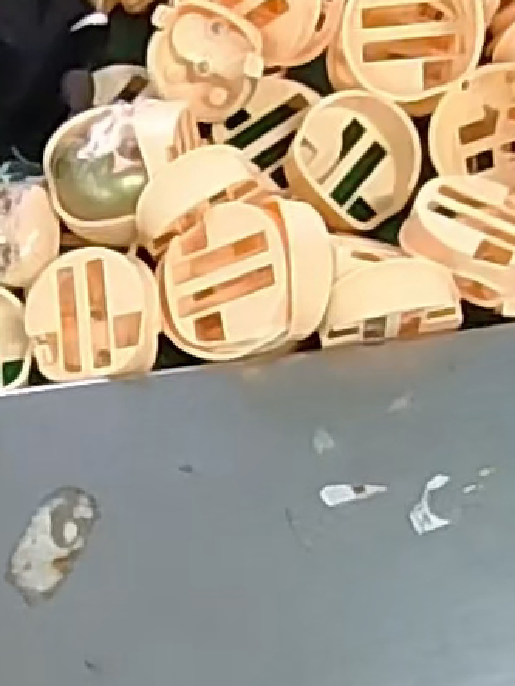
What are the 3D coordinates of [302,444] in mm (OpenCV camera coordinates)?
(16, 38, 381)

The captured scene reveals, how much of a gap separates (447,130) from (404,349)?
108mm

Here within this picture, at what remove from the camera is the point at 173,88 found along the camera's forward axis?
447 millimetres

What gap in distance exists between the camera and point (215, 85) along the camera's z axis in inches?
17.40

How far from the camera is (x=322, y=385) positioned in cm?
39.4

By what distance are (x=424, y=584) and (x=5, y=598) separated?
0.148 m

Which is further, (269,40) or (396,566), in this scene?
(269,40)

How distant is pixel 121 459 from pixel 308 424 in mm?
72

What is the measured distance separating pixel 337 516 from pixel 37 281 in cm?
15.3

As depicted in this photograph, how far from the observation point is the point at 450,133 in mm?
451

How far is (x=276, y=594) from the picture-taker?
355 millimetres

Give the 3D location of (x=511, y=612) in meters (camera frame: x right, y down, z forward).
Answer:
(0.088, 0.095, 0.358)

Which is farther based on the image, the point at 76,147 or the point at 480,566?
the point at 76,147

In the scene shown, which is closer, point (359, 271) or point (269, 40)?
point (359, 271)

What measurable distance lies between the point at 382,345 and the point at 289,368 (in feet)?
0.124

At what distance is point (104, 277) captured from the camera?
15.54 inches

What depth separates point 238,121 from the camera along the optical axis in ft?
1.474

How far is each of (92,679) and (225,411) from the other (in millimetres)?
108

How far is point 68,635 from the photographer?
345 millimetres

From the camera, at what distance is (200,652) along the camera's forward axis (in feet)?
1.131

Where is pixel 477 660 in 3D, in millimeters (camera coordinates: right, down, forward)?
(75, 109, 350)
